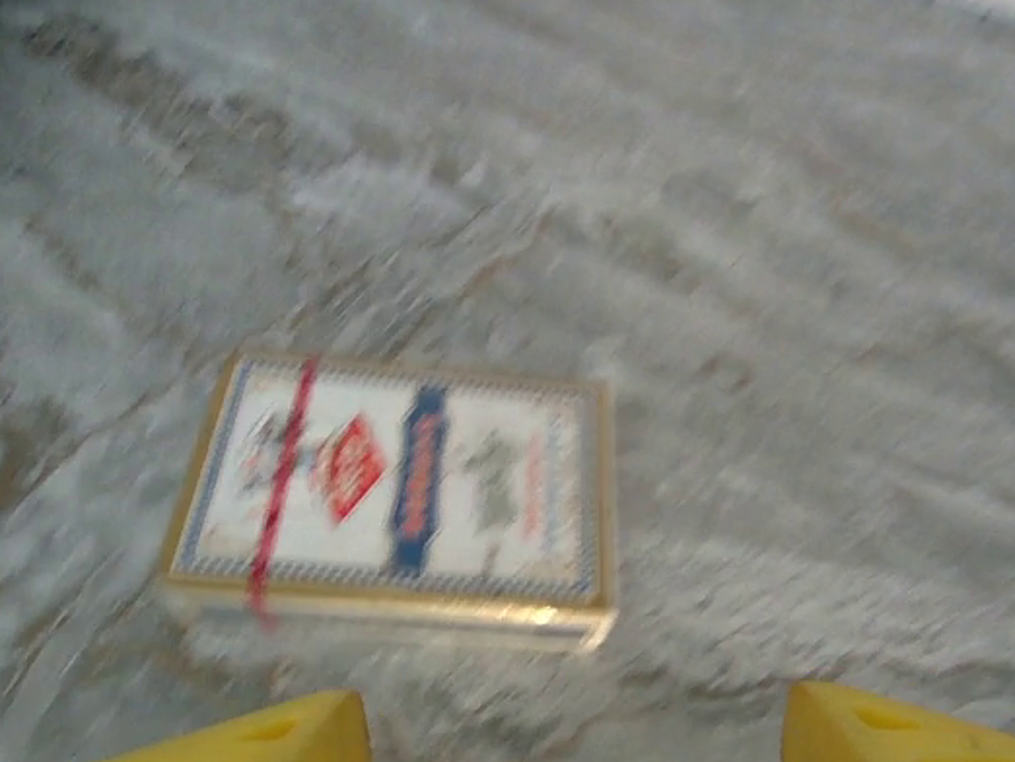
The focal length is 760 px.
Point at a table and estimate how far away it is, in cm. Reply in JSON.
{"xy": [877, 321], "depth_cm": 23.7}
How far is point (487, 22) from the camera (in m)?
0.30
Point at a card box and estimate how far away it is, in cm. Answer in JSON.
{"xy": [401, 492], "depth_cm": 15.9}
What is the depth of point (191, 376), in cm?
18.9
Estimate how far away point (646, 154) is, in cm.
26.7
